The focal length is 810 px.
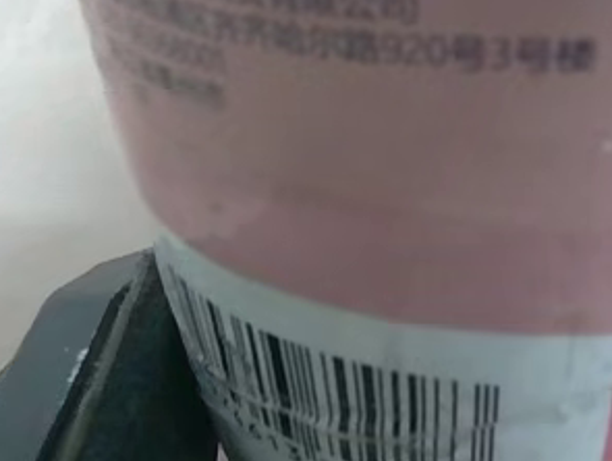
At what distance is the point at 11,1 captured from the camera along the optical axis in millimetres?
193

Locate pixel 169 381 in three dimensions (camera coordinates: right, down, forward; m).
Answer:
(-0.011, 0.013, 0.071)

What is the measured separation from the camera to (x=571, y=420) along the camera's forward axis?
0.053 meters

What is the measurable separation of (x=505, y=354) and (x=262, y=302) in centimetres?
1.6

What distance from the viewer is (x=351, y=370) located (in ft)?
0.180

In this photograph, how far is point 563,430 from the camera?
0.053m

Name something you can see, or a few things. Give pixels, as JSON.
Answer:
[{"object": "tube", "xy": [430, 111]}]

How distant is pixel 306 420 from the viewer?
59 millimetres

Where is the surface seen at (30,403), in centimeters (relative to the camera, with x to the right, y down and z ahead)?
(-2.0, 1.3, 6.3)

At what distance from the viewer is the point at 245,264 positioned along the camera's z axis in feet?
0.179

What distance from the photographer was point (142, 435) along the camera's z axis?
68 millimetres

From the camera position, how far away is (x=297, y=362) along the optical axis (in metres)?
0.057
